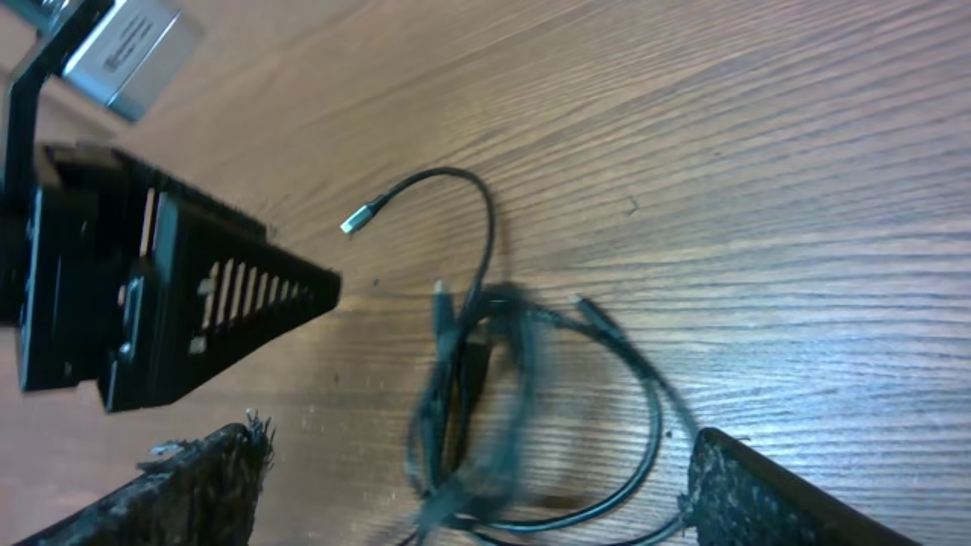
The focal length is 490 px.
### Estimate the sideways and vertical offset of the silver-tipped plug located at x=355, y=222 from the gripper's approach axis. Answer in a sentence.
Move 106 millimetres left and 62 millimetres down.

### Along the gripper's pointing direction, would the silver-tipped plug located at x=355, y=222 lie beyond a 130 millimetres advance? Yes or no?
Yes.

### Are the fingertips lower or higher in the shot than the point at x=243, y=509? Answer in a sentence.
In the shot, the fingertips appear higher than the point at x=243, y=509.

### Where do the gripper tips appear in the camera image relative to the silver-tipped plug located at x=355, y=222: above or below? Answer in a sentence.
In the camera image, the gripper tips are below the silver-tipped plug located at x=355, y=222.

